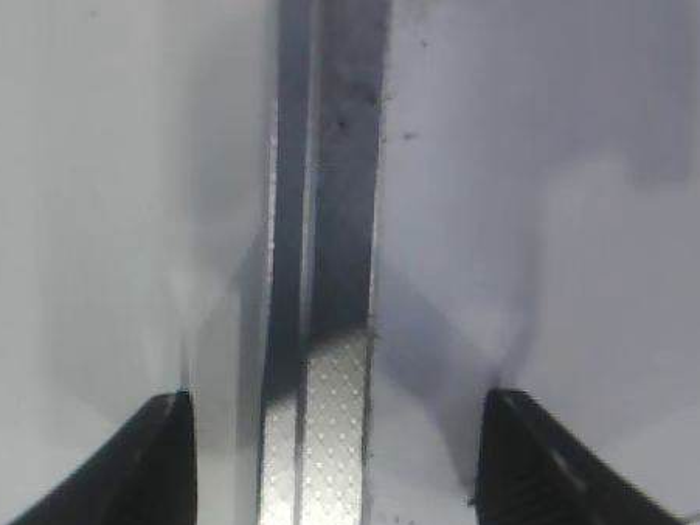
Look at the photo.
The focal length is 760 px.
Q: Is the spot at pixel (267, 491) more than 6 centimetres from where the picture was taken? (yes/no)
A: Yes
Q: For this image, determine the depth of the spot at pixel (129, 100). Don't use digits.
A: Eleven centimetres
Q: What is the distance between the camera and the spot at pixel (637, 190)? Don't use digits.
A: Thirteen centimetres
